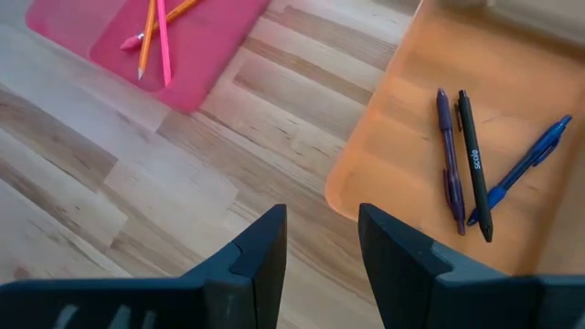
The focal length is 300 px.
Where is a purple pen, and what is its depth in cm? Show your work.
Location: (453, 192)
Opposite edges: (438, 90), (460, 234)
Size in pixels = sqrt((460 - 438)**2 + (234 - 90)**2) = 146 px
Actual size ~ 14.0 cm
Depth = focal length * actual size / size in pixels = 300 * 14.0 / 146 = 28.8 cm
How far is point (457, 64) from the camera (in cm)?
30.5
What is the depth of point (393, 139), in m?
0.296
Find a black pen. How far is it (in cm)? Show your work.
Location: (463, 105)
Opposite edges: (460, 90), (489, 241)
Size in pixels = sqrt((489 - 460)**2 + (241 - 90)**2) = 154 px
Actual size ~ 14.5 cm
Depth = focal length * actual size / size in pixels = 300 * 14.5 / 154 = 28.2 cm
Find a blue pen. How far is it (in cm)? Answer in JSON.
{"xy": [541, 150], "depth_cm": 27.1}
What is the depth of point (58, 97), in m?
0.348
